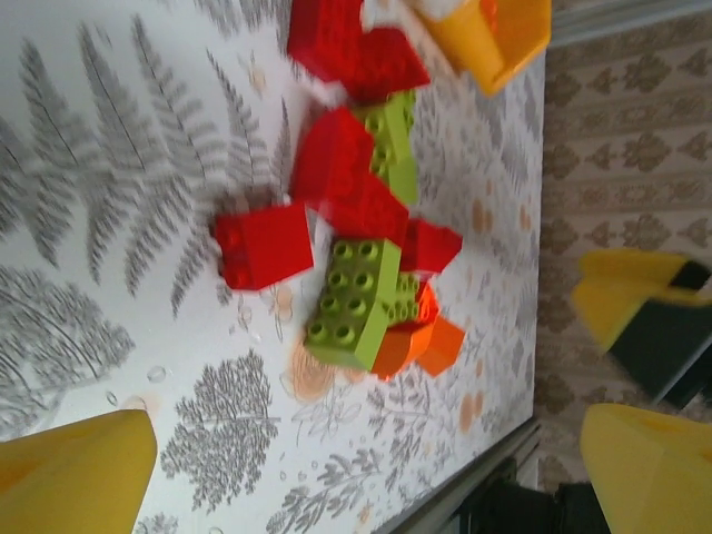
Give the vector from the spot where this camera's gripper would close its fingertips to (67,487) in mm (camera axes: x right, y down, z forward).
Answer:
(-48, 1, -25)

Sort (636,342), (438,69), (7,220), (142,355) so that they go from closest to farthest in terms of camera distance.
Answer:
1. (7,220)
2. (142,355)
3. (636,342)
4. (438,69)

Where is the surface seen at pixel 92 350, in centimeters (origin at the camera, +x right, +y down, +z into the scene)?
(-8.3, 2.6, 13.4)

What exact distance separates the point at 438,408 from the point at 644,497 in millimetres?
310

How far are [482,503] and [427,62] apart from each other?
43.6cm

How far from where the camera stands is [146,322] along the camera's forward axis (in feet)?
0.49

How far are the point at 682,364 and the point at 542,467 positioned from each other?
25.39 inches

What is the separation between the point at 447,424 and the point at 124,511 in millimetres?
347

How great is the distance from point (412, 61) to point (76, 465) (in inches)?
8.58

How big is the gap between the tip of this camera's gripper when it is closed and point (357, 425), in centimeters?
18.1

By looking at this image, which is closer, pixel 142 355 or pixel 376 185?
pixel 142 355

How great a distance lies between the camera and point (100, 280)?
0.14m

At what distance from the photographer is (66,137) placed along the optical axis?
12.7 cm

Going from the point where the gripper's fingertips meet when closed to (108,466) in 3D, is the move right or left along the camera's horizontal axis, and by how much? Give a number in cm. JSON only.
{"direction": "left", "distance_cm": 4.8}

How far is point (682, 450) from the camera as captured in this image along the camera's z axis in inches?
2.72

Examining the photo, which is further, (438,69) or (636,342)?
(438,69)

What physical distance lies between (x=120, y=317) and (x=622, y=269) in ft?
1.00

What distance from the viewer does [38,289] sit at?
121 millimetres

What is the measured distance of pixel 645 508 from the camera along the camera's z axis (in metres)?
0.07

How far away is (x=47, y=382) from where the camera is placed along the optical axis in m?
0.12

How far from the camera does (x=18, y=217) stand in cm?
11.7

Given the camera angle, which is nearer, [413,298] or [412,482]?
[413,298]

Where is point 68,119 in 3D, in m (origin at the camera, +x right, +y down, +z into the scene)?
(-0.086, -0.044, 0.127)

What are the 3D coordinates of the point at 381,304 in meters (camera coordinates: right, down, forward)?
(0.012, 0.020, 0.238)

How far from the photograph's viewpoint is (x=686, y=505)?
6.6 centimetres

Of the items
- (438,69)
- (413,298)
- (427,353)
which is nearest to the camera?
(413,298)

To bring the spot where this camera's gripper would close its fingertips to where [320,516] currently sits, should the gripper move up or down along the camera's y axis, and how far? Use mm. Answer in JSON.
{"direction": "down", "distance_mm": 101}
